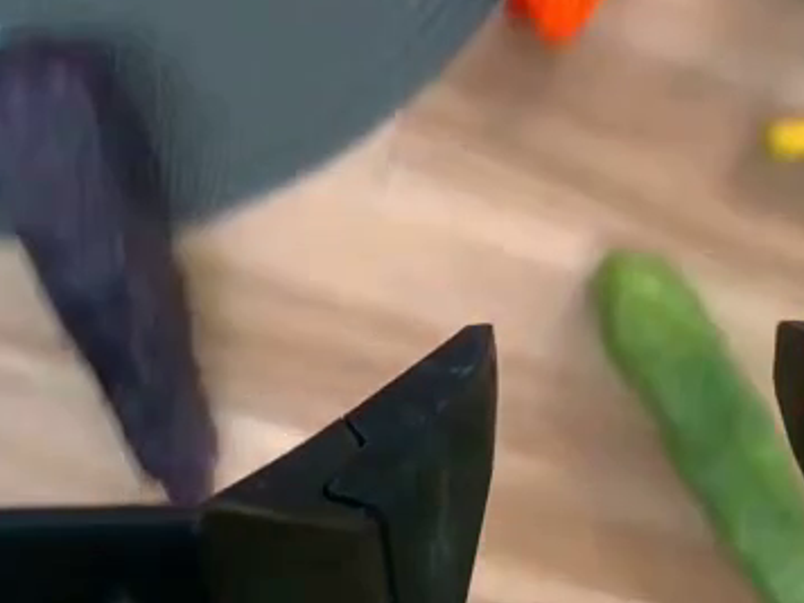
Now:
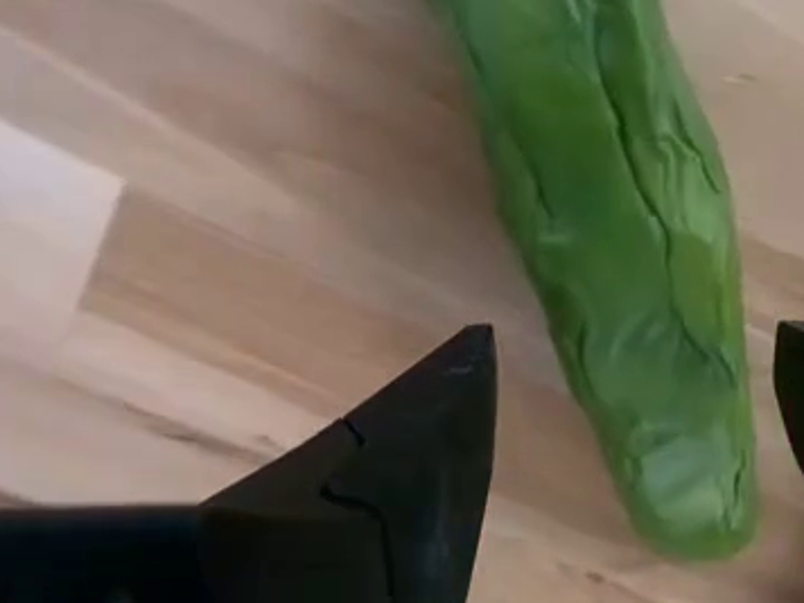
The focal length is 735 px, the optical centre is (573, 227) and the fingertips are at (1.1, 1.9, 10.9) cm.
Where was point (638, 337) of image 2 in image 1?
[751, 510]
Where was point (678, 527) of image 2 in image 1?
out of view
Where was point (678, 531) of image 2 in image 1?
out of view
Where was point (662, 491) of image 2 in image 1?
[782, 592]
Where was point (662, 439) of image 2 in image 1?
[782, 565]
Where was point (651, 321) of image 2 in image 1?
[757, 501]
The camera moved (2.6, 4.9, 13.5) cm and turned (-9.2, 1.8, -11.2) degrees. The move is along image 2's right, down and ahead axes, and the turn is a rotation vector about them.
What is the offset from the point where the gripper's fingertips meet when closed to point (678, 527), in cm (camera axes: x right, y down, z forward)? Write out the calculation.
Same point in image 1: out of view, so can't triangulate
Estimated depth ≈ 13.9 cm
Right of the camera = (x − centre x) × depth / focal length = (678 − 573) × 13.9 / 735 = 2.0 cm
Down from the camera = (y − centre y) × depth / focal length = (527 − 227) × 13.9 / 735 = 5.7 cm
From the fingertips = (right, down, depth) − fingertips = (2.0, 5.7, 13.9) − (1.1, 1.9, 10.9) = (0.9, 3.8, 3.0) cm
If I closed now, would that point be between the fingertips? no
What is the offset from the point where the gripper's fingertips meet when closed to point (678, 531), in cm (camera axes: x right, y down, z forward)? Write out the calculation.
Same point in image 1: out of view, so can't triangulate
Estimated depth ≈ 14.0 cm
Right of the camera = (x − centre x) × depth / focal length = (678 − 573) × 14.0 / 735 = 2.0 cm
Down from the camera = (y − centre y) × depth / focal length = (531 − 227) × 14.0 / 735 = 5.8 cm
From the fingertips = (right, down, depth) − fingertips = (2.0, 5.8, 14.0) − (1.1, 1.9, 10.9) = (0.9, 3.9, 3.1) cm
If I closed now, would that point be between the fingertips? no
